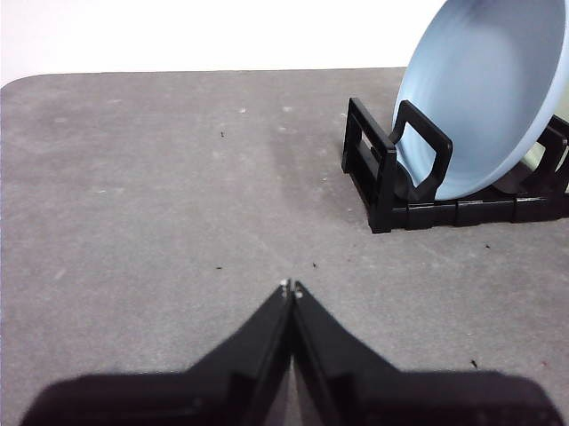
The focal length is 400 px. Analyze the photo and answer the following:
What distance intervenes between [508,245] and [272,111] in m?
0.35

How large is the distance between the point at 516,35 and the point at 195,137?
0.34 meters

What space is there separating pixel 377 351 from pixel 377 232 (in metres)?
0.12

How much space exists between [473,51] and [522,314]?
0.23 meters

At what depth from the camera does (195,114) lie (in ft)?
1.79

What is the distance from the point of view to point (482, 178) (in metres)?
0.30

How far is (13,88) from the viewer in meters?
0.62

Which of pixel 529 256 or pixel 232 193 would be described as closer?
pixel 529 256

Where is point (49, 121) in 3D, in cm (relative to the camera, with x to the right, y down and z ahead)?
(-31.0, -11.9, 52.0)

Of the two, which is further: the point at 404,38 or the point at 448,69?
the point at 404,38

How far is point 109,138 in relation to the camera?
482 mm

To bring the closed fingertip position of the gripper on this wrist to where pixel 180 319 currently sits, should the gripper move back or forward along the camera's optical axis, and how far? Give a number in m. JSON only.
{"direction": "forward", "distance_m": 0.135}

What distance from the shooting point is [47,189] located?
1.276 ft

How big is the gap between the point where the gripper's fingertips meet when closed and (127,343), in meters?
0.17

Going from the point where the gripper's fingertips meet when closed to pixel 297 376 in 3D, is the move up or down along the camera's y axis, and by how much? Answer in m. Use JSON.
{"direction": "down", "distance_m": 0.018}

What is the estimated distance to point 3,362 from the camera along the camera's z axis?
23.9 centimetres

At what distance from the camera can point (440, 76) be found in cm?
39.5

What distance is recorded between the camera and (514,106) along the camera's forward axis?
1.010ft

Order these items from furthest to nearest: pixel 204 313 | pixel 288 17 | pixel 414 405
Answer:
pixel 288 17 → pixel 204 313 → pixel 414 405

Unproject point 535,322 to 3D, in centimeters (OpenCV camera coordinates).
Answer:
(16.1, 7.2, 26.8)

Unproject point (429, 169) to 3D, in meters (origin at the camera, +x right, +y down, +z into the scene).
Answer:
(0.129, -0.041, 0.377)

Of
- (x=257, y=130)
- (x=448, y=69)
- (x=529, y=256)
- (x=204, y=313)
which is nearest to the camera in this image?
(x=204, y=313)

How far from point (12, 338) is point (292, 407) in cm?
17.9

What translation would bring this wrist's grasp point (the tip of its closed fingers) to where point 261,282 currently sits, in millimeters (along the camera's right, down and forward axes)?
(-22, 24, 162)

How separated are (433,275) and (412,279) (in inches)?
0.67

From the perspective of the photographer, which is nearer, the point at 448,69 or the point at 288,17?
the point at 448,69

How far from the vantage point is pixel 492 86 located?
0.33m
